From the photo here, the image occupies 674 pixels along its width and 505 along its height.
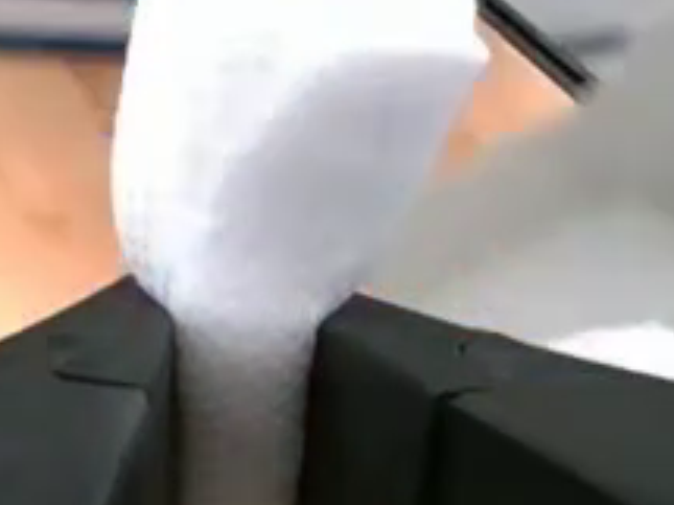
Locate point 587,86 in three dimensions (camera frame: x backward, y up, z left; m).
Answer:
(-0.459, 0.072, -0.104)

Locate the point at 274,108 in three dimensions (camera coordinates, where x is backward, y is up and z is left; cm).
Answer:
(-7.7, 1.1, 0.5)

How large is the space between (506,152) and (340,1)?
0.854 ft

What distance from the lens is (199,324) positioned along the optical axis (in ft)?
0.29

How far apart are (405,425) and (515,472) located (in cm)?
1.5

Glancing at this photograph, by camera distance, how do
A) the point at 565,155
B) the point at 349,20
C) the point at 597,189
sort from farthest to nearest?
the point at 597,189 > the point at 565,155 > the point at 349,20

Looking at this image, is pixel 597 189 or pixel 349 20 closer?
pixel 349 20

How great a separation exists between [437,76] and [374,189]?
0.035ft

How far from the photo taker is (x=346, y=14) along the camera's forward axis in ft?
0.25

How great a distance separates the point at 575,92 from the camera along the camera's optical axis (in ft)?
1.49

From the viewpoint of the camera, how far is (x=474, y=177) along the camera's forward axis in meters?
0.33

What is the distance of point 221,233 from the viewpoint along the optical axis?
0.08 metres

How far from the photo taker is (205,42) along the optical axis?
7.7cm

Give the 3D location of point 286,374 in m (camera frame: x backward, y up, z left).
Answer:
(-0.092, -0.011, 0.005)

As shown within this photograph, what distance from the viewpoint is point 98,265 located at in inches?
13.41

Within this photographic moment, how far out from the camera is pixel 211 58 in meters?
0.08

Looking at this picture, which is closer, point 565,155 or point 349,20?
point 349,20

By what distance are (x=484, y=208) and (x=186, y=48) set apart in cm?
27.1

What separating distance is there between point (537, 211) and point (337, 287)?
0.29m

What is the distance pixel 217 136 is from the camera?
8.0cm

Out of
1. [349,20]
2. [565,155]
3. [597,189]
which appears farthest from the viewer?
[597,189]

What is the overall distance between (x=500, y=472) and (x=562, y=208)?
0.33 m
